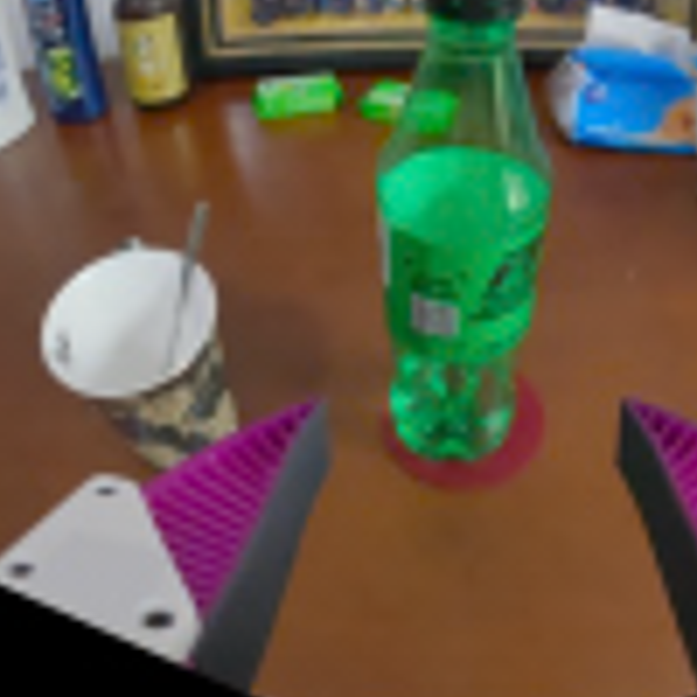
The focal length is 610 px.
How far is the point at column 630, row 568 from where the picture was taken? 27.0 centimetres or so.
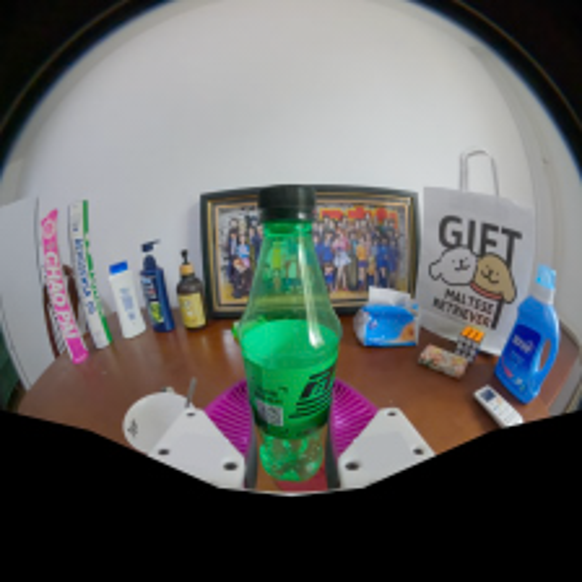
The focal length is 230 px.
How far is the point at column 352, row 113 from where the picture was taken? 51.8 centimetres or so.
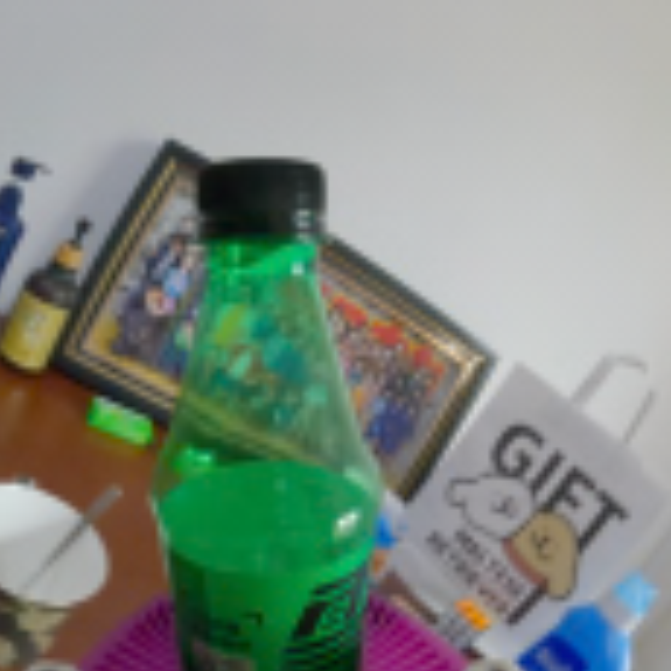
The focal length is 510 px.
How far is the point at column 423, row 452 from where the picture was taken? 82.4 centimetres or so.
